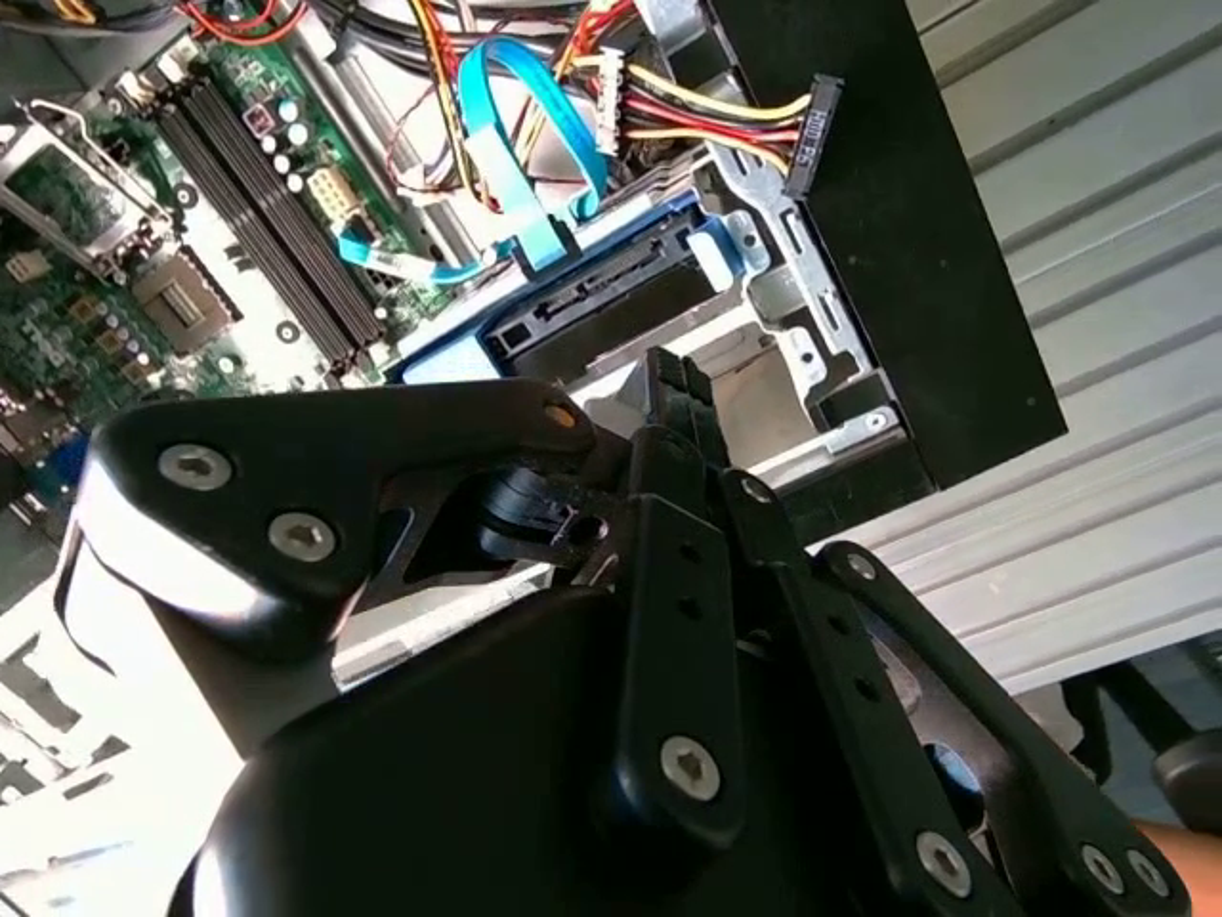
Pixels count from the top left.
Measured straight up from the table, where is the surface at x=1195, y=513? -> 0.0 cm
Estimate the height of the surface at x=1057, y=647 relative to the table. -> 0.0 cm
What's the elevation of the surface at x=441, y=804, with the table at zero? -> 31.6 cm
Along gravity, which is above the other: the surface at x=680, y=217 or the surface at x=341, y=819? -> The surface at x=341, y=819
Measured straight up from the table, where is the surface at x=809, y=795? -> 29.9 cm
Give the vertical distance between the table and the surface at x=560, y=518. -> 26.1 cm
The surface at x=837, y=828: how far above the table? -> 30.4 cm
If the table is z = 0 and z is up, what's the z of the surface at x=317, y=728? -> 31.4 cm
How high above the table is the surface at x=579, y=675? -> 29.6 cm
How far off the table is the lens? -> 35.7 cm
